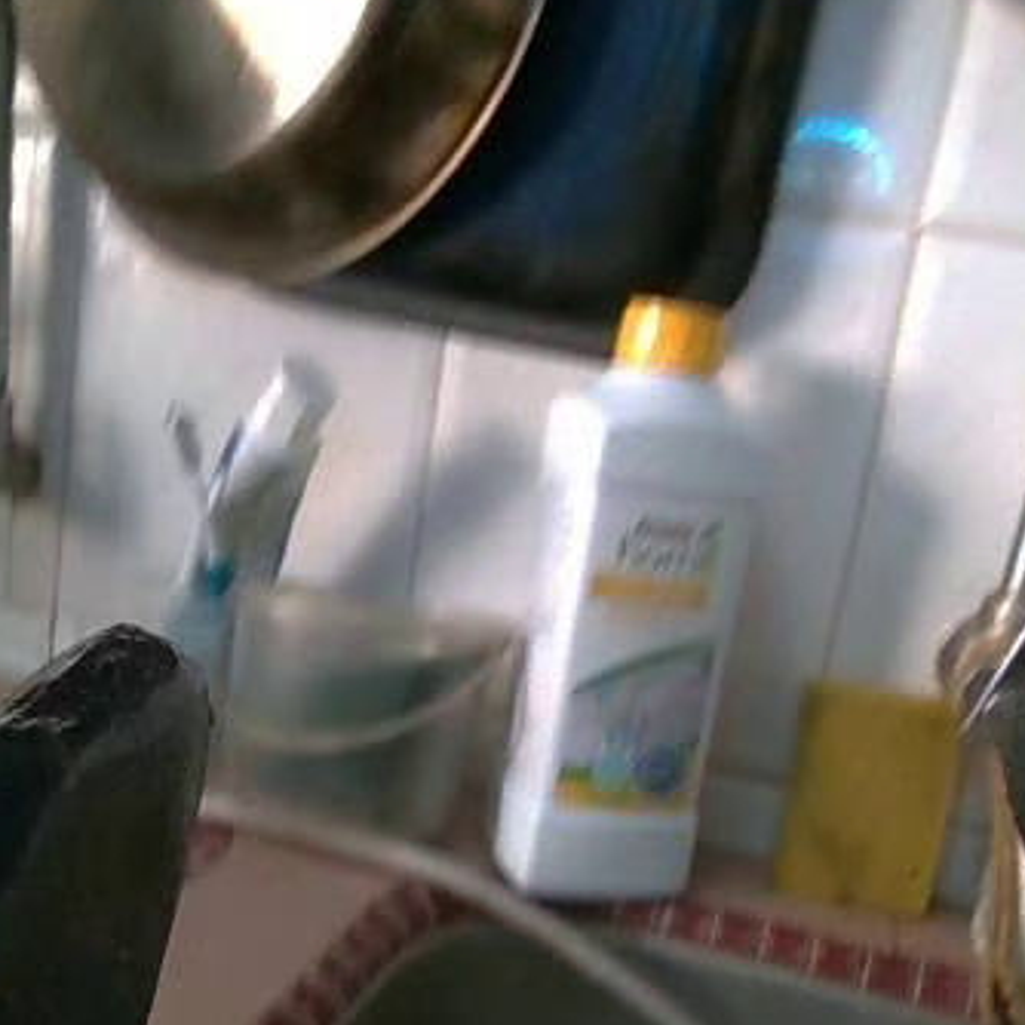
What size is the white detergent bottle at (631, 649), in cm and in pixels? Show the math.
Real size ≈ 22.1 cm
Edges: (599, 900), (675, 310)
Size in pixels = √((675 − 599)² + (900 − 310)²) = 595 px
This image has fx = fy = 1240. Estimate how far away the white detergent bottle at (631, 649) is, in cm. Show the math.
Depth = focal length × real size / size in pixels = 1240 × 22.1 / 595 = 46.1 cm
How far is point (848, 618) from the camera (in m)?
0.517
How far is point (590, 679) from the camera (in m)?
0.449
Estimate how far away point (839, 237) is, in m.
0.496
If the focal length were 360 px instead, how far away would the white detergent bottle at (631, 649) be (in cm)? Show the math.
Depth = focal length × real size / size in pixels = 360 × 22.1 / 595 = 13.4 cm
